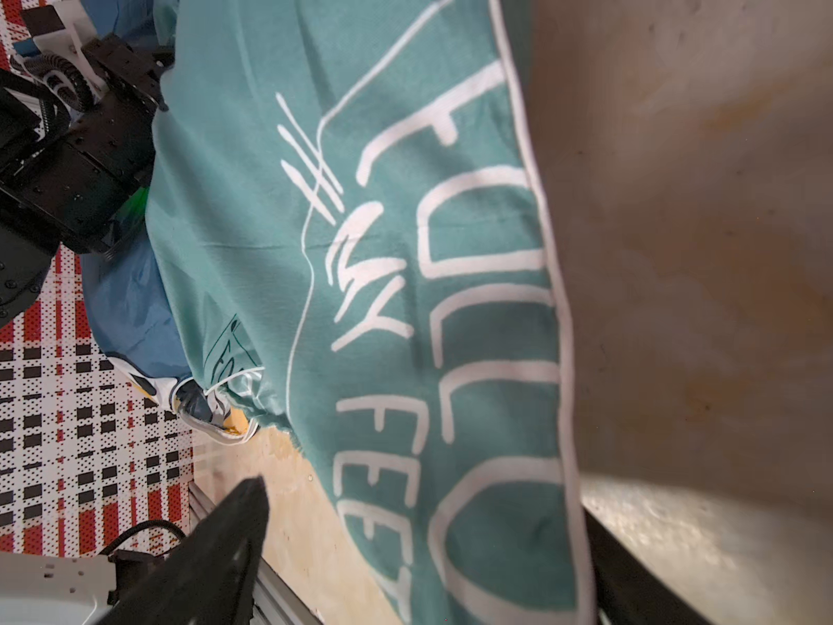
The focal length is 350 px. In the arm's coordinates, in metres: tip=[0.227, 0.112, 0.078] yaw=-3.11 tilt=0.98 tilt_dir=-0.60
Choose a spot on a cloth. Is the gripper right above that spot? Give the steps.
Cloth: at (349, 211)
Going straight down, the gripper lands at: (532, 449)
Offset right in the image: about -0.020 m
Offset up in the image: about 0.081 m
Image right, in the arm's axes = (cos(yaw), sin(yaw)) = (cos(-3.11), sin(-3.11)) = (-1.000, -0.032)
Image up, in the arm's axes = (-sin(yaw), cos(yaw)) = (0.032, -1.000)
Move = offset right * image right + offset up * image up = -0.020 * (-1.000, -0.032) + 0.081 * (0.032, -1.000) = (0.023, -0.080) m
Target = tip + move = (0.227, 0.112) + (0.023, -0.080) = (0.250, 0.032) m
Length of the move = sqrt(0.023^2 + (-0.080)^2) = 0.083 m
Lined up (within 0.02 m)? 0.083 >= 0.02, so no
